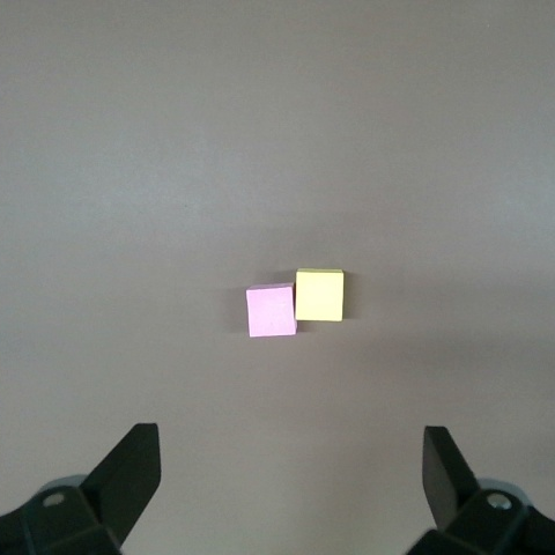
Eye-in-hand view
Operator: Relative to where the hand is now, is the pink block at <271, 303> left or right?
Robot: left
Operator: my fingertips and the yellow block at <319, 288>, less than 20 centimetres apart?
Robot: no
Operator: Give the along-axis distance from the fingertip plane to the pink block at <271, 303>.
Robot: 41.5 centimetres
